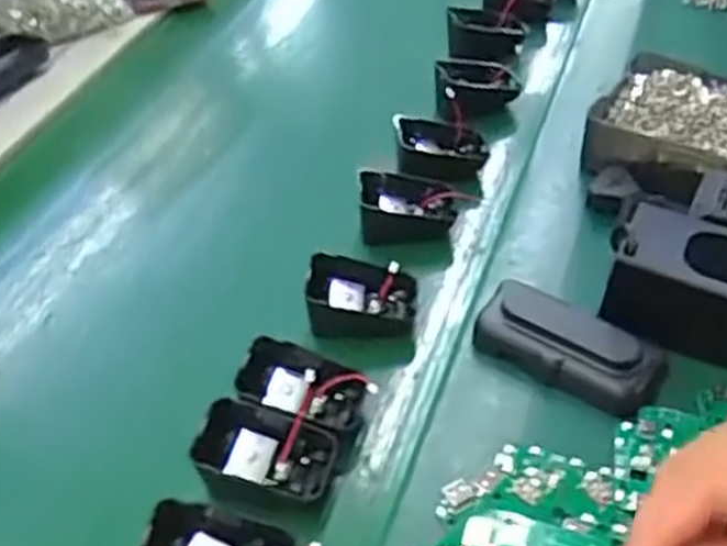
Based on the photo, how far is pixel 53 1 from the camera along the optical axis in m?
0.831

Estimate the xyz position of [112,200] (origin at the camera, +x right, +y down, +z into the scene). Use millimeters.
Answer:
(-188, -54, 664)

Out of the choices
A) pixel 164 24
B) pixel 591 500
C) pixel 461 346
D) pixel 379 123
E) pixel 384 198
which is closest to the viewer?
pixel 591 500

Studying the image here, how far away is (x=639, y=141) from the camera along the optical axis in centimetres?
59.7

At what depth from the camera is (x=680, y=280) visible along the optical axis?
18.65 inches

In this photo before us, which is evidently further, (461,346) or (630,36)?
(630,36)

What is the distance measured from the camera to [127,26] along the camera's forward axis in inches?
34.57

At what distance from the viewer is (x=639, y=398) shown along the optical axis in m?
0.474

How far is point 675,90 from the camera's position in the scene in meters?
0.650

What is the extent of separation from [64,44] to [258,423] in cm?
55.5

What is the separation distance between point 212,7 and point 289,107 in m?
0.227

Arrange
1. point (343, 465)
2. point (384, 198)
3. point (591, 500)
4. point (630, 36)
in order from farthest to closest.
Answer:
point (630, 36)
point (384, 198)
point (343, 465)
point (591, 500)

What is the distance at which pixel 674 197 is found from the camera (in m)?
0.599

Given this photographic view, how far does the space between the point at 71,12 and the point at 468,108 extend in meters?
0.403

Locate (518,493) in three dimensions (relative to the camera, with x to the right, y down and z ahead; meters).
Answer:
(0.078, 0.110, 0.429)

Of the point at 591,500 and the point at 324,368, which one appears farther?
the point at 324,368

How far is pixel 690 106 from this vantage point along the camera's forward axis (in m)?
0.638

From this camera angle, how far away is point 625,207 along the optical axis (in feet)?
1.893

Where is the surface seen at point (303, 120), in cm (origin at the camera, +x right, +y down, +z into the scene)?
(-7.6, -19.5, 112.4)

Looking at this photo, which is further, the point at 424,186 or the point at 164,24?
the point at 164,24

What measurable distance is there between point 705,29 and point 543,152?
28.4 cm

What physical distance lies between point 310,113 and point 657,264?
71.5 centimetres

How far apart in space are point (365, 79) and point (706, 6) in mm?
423
